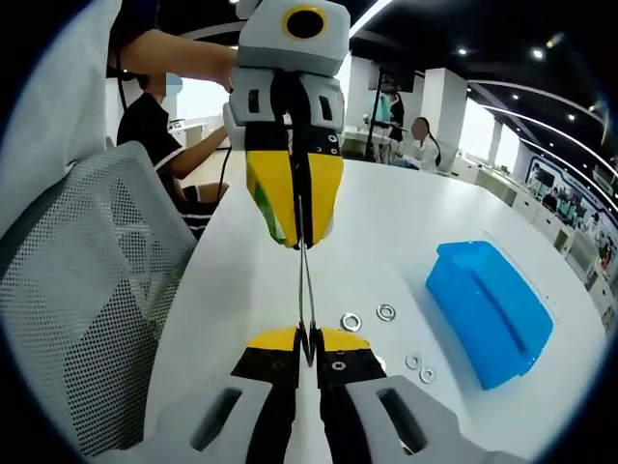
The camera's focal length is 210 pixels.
point (189, 331) distance from viewpoint (centimetres): 14
estimated depth of point (401, 300) (centimetres): 19
distance between point (245, 80) and point (315, 374) (centimetres): 21
